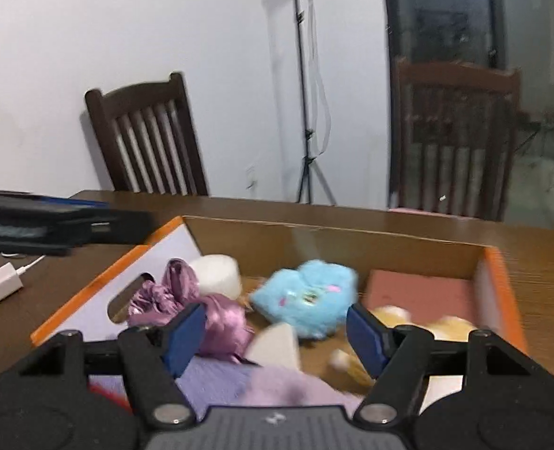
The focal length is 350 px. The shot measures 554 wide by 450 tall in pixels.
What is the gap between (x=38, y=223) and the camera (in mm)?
125

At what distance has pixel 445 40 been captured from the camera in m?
1.464

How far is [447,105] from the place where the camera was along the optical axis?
1.037 m

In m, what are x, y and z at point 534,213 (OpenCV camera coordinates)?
(1.511, -0.074, 1.657)

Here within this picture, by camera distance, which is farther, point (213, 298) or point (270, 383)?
point (213, 298)

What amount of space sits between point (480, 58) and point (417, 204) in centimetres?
99.4

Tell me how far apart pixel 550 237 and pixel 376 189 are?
1.465m

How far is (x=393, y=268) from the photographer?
32.0 cm

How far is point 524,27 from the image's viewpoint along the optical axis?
124.1 centimetres

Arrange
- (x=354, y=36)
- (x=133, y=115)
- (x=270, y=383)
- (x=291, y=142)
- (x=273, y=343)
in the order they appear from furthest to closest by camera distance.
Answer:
(x=291, y=142) > (x=354, y=36) > (x=133, y=115) > (x=273, y=343) > (x=270, y=383)

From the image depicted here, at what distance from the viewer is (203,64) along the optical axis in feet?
3.899

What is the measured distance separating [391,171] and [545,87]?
1.023 meters

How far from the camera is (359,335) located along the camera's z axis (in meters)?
0.110

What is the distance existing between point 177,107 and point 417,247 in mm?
934

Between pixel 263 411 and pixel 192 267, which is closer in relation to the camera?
pixel 263 411

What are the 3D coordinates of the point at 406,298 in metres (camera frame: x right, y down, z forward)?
(0.111, 0.063, 0.283)

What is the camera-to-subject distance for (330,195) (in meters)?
1.879
